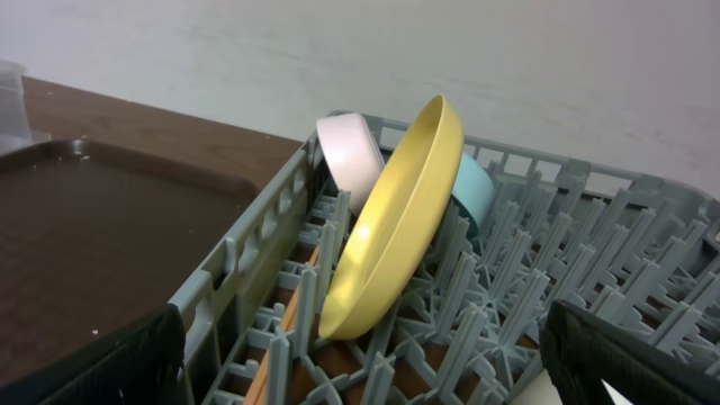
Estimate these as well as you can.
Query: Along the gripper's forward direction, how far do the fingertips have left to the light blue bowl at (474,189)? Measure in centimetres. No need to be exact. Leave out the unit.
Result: 26
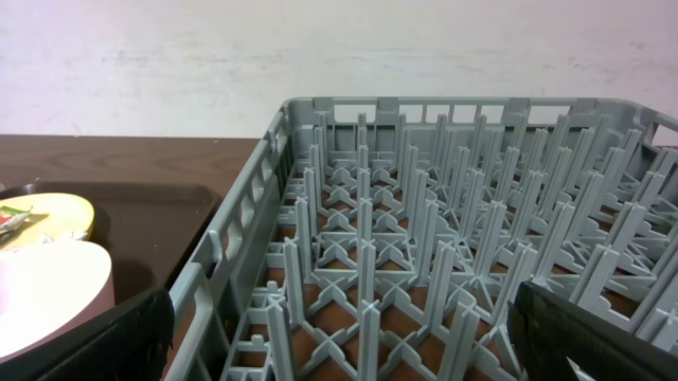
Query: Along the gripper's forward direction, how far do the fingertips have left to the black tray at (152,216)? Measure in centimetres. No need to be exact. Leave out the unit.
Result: 29
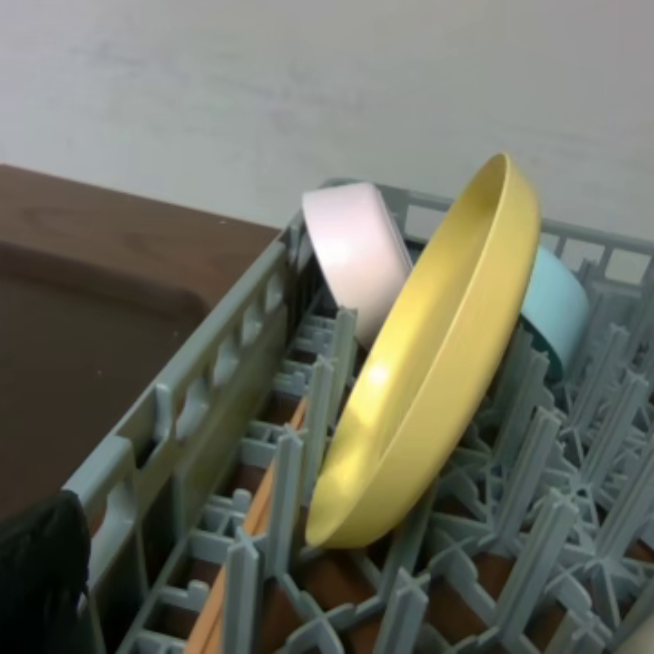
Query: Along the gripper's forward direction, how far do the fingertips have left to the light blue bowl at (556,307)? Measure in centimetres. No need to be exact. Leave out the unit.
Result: 26
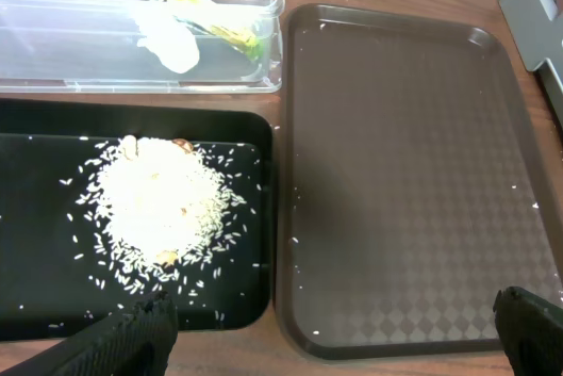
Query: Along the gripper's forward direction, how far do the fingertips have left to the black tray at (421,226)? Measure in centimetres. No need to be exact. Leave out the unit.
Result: 22
